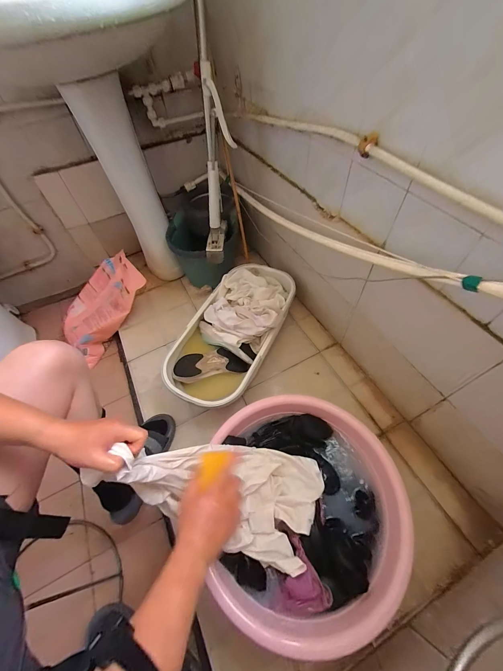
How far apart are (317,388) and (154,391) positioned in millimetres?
543

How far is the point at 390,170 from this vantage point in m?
0.471

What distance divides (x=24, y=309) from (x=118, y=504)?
3.374ft

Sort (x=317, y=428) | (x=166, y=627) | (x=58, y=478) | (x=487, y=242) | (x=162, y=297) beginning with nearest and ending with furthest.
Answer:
(x=166, y=627) < (x=487, y=242) < (x=317, y=428) < (x=58, y=478) < (x=162, y=297)

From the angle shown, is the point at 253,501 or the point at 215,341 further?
the point at 215,341

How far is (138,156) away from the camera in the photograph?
0.938 m

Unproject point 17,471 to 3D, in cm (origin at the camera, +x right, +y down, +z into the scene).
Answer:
(-35.7, 20.7, 39.9)

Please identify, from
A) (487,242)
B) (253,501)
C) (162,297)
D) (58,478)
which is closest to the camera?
(487,242)

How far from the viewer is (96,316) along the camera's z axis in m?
0.977

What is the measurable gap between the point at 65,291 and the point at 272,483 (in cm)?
119.3

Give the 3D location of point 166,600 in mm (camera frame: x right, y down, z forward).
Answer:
(-99, 306, 302)

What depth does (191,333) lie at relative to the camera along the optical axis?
824 millimetres

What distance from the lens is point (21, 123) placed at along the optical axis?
73.4 centimetres

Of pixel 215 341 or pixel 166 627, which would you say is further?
pixel 215 341

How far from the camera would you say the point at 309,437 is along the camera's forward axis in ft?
1.988

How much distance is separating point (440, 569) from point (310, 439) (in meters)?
0.392

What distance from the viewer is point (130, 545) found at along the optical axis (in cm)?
68.3

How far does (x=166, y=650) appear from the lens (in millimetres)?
267

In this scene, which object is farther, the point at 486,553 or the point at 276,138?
the point at 276,138

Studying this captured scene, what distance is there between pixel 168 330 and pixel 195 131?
744mm

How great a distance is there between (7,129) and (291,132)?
0.792 metres

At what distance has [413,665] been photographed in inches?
16.57

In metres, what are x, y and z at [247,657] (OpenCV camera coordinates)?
(-0.007, 0.618, 0.502)
